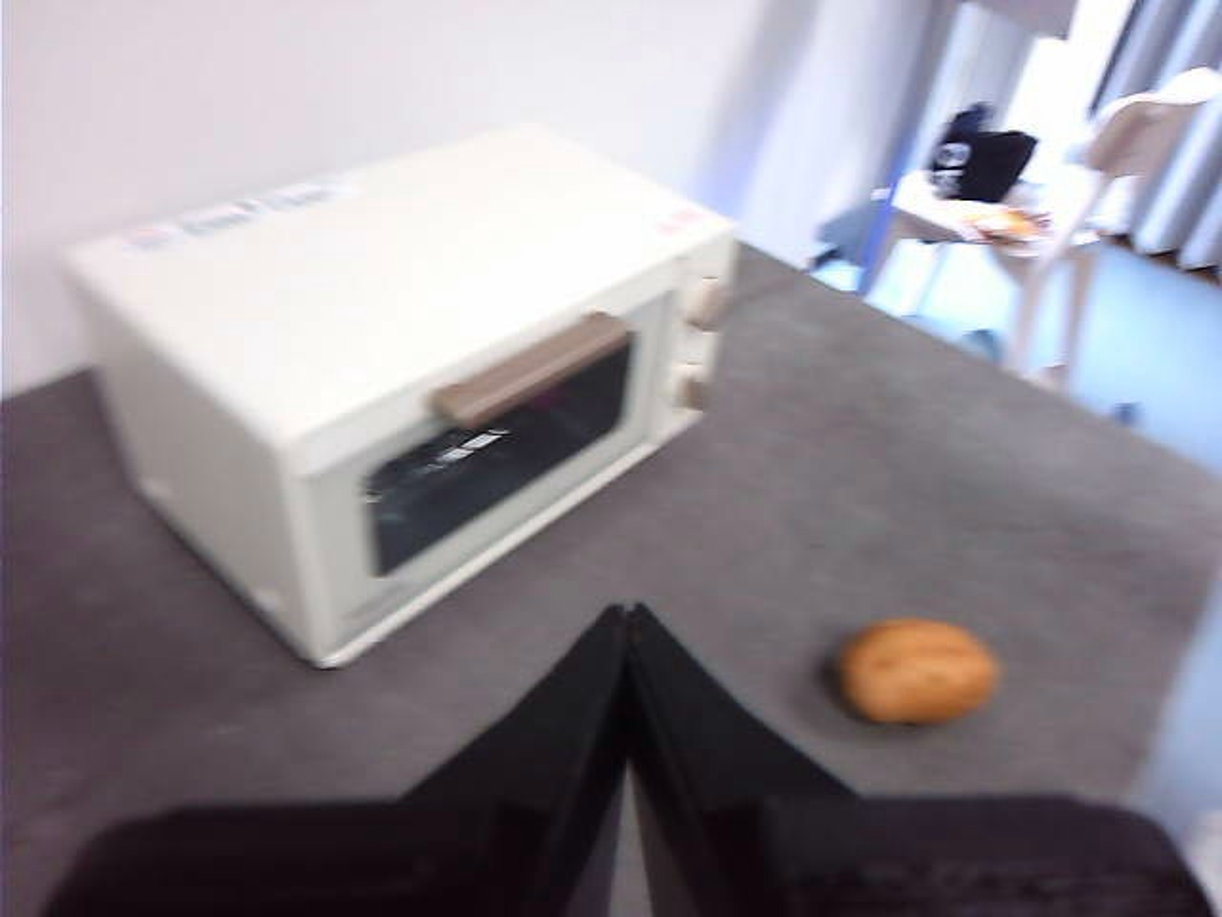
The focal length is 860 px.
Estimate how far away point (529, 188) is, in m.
0.593
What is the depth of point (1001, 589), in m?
0.652
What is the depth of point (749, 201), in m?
1.473
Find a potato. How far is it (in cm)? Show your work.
Location: (919, 671)
Opposite edges: (835, 671), (1001, 671)
Size in pixels = 1001 − 835 = 166 px
True size ≈ 10.0 cm
Depth = focal length × true size / size in pixels = 860 × 10.0 / 166 = 51.8 cm
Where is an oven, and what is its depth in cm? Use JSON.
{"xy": [411, 363], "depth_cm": 43.6}
